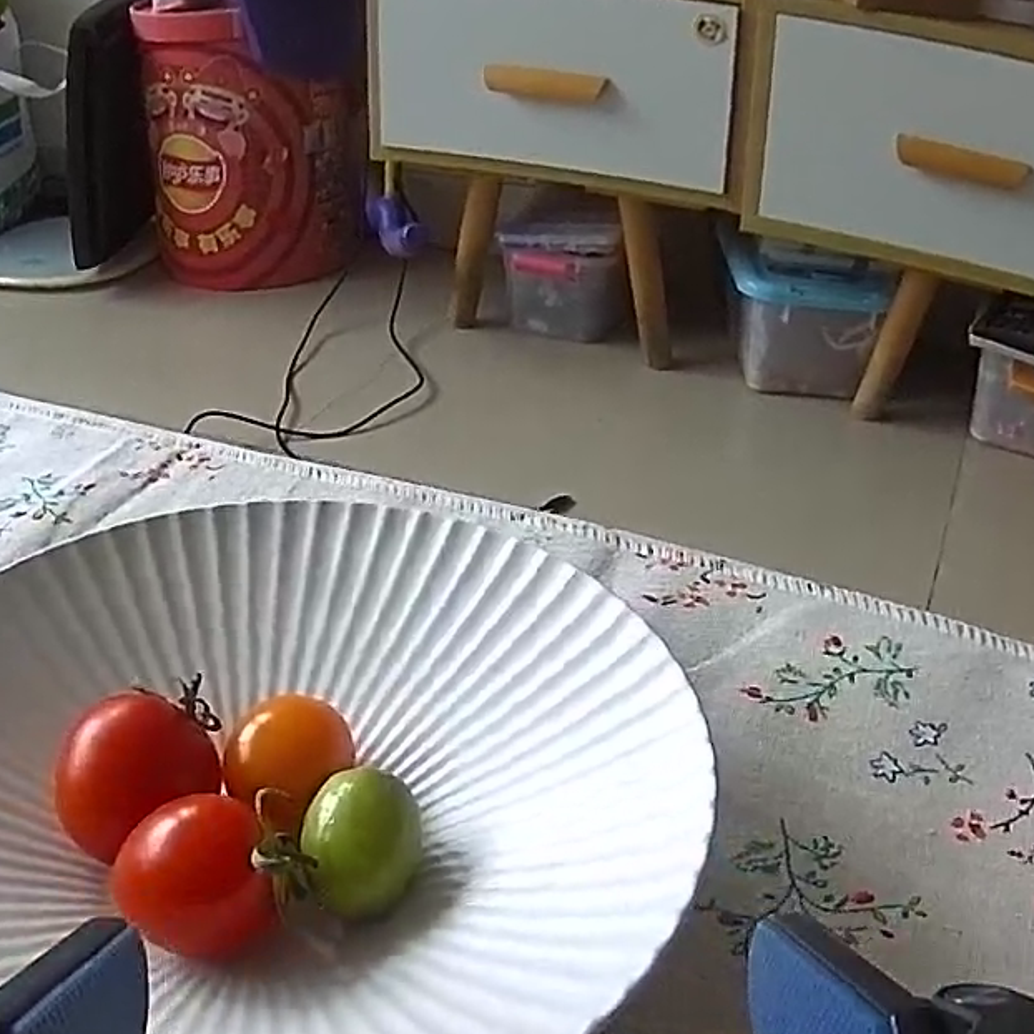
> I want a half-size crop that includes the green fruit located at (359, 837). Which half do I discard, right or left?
Right
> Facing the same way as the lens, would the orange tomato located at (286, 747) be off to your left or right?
Left
